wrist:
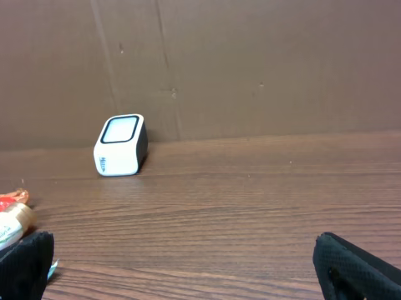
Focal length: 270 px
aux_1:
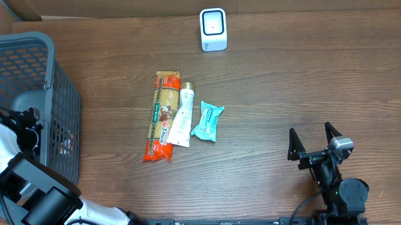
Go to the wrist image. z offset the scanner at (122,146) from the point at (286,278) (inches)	8.9
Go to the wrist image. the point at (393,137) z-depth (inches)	21.5
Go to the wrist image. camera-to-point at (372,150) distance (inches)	19.9
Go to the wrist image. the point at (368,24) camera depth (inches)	19.7
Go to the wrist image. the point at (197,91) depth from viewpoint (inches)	23.9
